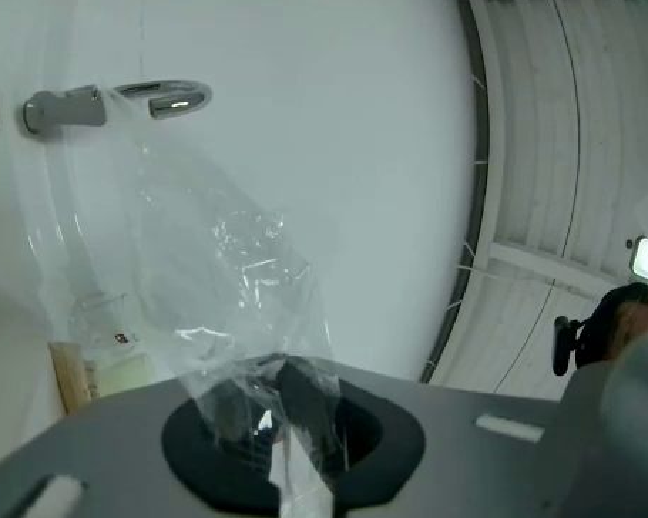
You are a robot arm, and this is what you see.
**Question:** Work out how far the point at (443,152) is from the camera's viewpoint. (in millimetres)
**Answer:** That's 912 millimetres.

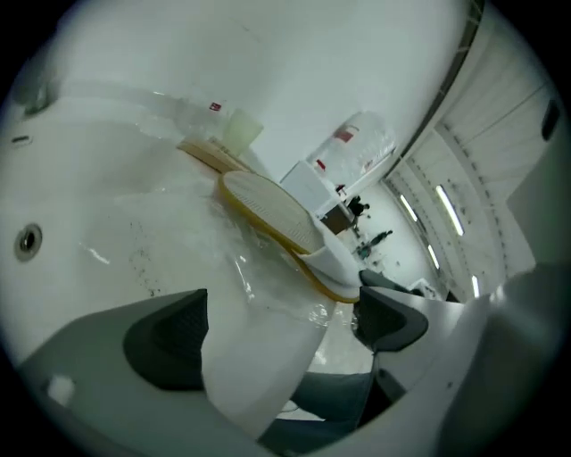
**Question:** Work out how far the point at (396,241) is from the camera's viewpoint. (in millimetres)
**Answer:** That's 3545 millimetres.

